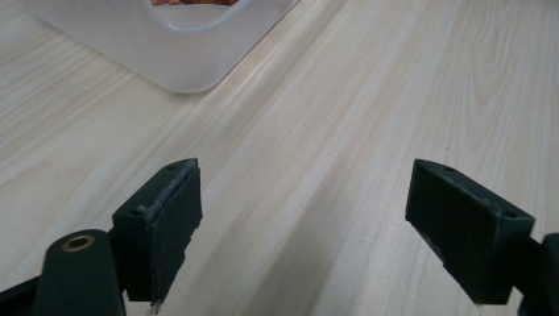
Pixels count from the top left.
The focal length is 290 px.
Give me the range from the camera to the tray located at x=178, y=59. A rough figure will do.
~132 millimeters
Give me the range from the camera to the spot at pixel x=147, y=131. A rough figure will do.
~149 millimeters
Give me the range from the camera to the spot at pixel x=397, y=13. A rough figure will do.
~241 millimeters
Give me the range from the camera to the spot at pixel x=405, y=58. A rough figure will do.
~214 millimeters
